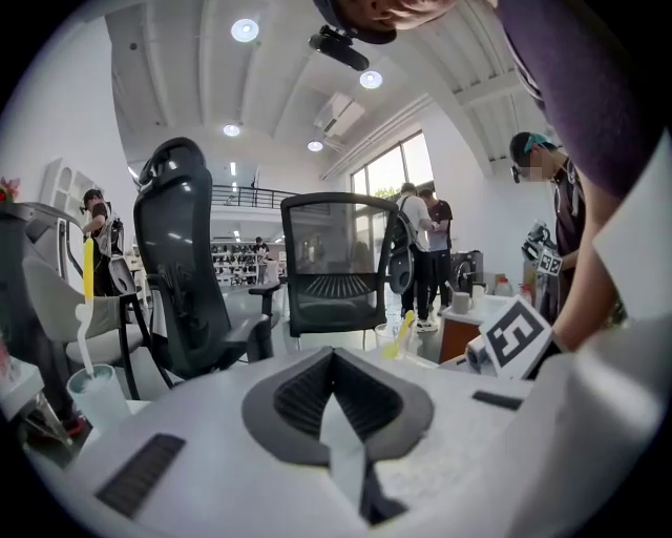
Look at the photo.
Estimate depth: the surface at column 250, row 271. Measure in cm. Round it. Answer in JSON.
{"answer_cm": 561}
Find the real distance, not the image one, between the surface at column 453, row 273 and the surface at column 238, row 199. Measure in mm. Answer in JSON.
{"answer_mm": 6210}
